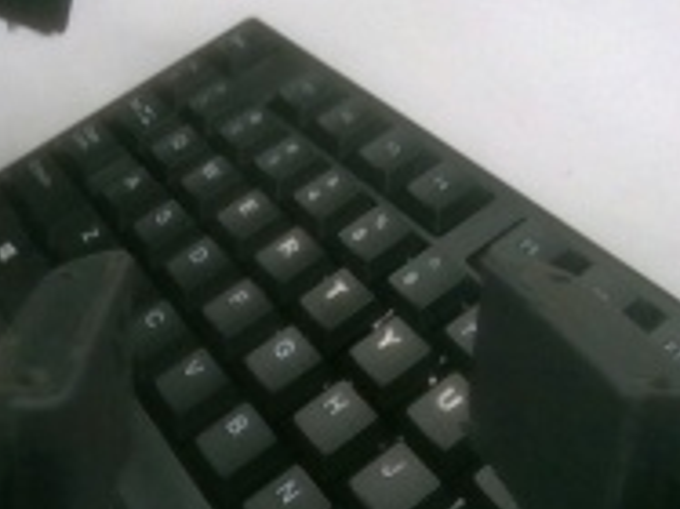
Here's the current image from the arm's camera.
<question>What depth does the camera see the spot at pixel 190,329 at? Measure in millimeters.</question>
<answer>192 millimetres</answer>
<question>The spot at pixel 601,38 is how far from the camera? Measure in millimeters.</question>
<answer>270 millimetres</answer>
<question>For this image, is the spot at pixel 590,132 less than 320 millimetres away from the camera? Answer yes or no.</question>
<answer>yes</answer>
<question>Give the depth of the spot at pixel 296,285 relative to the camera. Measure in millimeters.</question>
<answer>192 millimetres</answer>
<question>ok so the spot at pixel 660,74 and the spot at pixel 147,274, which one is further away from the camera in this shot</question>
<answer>the spot at pixel 660,74</answer>
